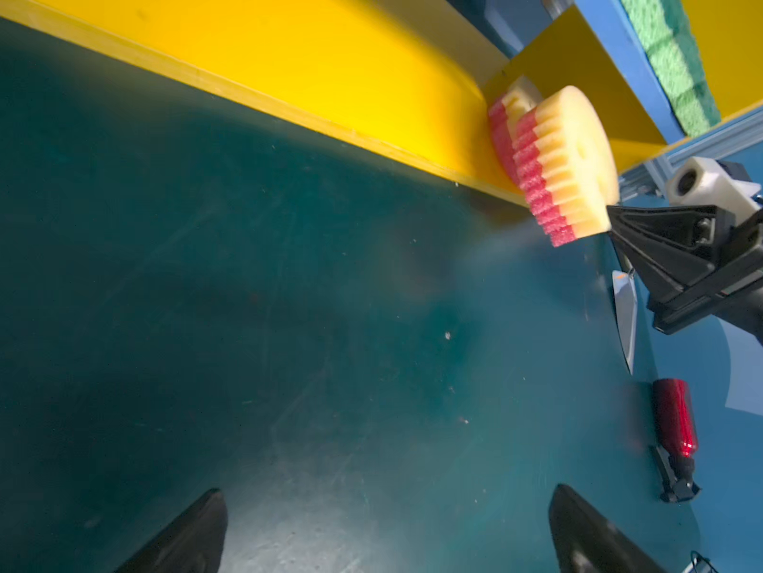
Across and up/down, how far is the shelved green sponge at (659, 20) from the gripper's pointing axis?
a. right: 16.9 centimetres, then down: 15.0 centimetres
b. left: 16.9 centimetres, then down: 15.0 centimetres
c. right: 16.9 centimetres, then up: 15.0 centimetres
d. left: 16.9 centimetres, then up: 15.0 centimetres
c. right: 16.9 centimetres, then up: 15.0 centimetres
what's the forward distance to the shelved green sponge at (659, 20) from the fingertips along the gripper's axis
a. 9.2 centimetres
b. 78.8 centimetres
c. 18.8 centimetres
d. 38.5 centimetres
c. 18.8 centimetres
